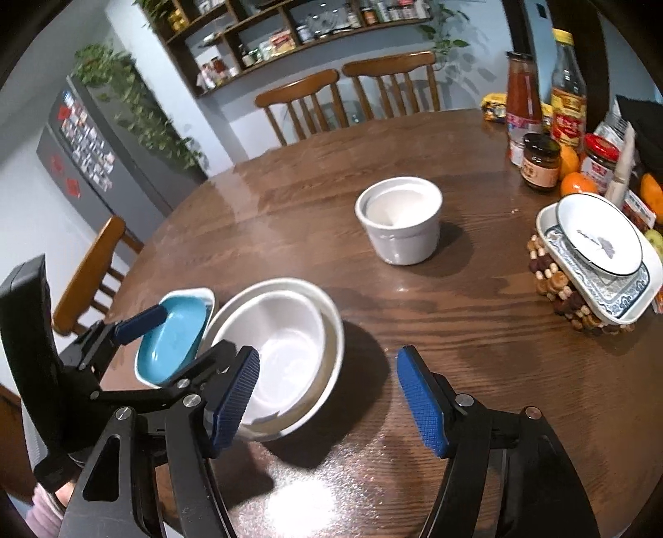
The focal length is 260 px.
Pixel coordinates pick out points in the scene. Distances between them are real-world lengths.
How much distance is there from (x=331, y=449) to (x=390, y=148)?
0.483 meters

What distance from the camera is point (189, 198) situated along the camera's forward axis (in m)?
0.692

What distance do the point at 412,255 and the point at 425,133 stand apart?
0.362 meters

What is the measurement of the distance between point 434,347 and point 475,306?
55mm

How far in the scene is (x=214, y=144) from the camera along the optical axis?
1.243m

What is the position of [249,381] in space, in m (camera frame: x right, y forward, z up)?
(-0.034, 0.101, -0.043)

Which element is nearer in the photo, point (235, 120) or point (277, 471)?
point (277, 471)

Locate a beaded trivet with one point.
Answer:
(555,273)

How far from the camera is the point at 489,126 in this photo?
1.274ft

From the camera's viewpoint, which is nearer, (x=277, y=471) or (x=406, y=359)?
(x=406, y=359)

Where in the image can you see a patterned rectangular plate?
(638, 298)

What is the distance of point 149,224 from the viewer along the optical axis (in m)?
1.210

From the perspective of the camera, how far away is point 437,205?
0.213 m

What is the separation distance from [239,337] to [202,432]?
17.2 centimetres

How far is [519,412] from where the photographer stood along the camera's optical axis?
0.138m

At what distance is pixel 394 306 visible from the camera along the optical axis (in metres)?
0.237

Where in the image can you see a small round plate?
[597, 236]

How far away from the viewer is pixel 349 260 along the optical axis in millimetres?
293

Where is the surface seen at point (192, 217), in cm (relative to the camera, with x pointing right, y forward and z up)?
(-34.8, 57.0, 16.9)

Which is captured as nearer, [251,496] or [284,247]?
[251,496]
